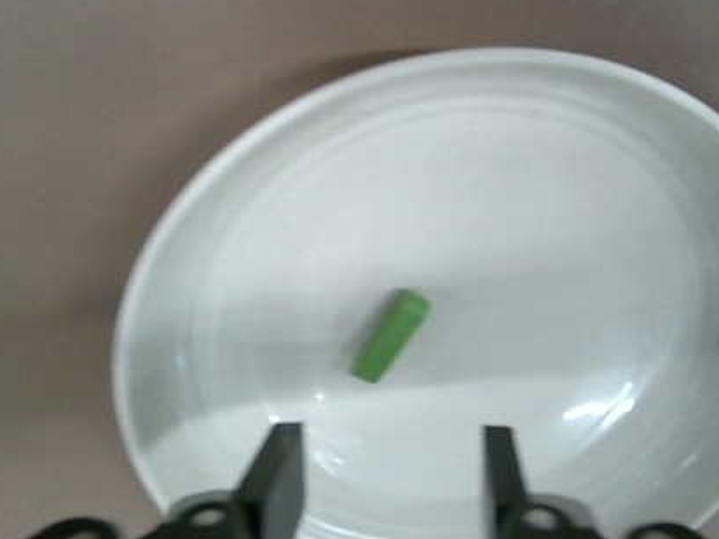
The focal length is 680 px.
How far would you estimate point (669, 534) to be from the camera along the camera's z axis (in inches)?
4.17

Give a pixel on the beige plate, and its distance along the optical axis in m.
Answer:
[576, 236], 0.193 m

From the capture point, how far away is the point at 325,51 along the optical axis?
6.76 inches

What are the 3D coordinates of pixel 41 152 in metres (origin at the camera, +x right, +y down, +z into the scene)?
(-0.082, -0.031, 0.183)

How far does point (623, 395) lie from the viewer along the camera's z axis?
0.729ft

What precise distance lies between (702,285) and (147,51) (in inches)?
6.72

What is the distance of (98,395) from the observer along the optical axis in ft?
0.726

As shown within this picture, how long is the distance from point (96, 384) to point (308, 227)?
86mm

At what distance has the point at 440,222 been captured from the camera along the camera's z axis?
0.624 feet

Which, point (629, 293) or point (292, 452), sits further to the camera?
point (629, 293)

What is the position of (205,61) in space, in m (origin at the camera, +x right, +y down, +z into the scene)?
(-0.039, -0.053, 0.173)

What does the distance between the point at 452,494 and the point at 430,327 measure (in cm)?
7.1

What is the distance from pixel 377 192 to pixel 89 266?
84mm

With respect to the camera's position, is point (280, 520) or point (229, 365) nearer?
point (280, 520)

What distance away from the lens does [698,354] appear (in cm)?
21.0

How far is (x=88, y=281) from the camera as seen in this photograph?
202 millimetres

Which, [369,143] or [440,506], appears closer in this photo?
[369,143]

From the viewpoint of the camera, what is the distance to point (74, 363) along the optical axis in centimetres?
21.5
